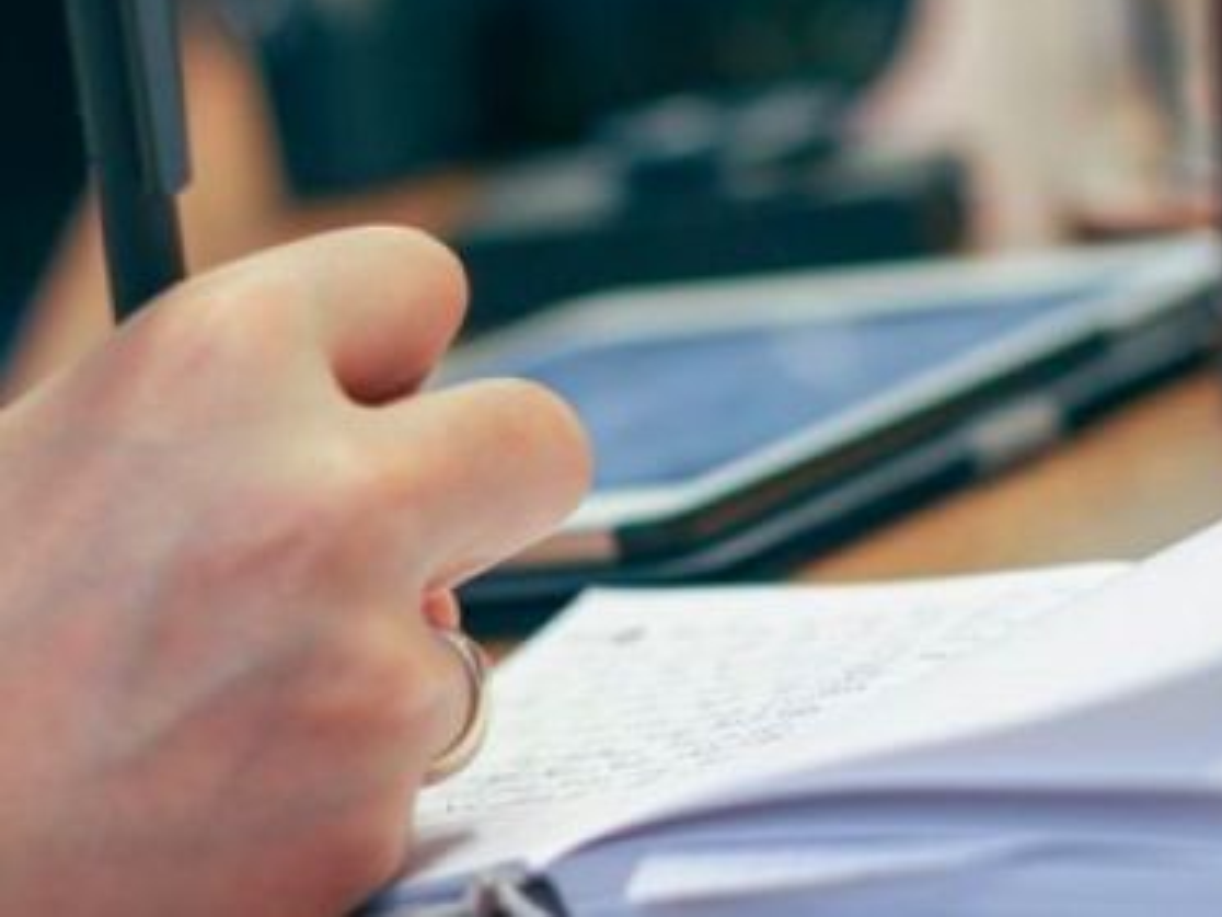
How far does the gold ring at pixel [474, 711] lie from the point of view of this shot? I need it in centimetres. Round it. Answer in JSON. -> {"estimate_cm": 68}
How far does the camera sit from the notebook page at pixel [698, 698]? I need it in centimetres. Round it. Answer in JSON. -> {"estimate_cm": 72}
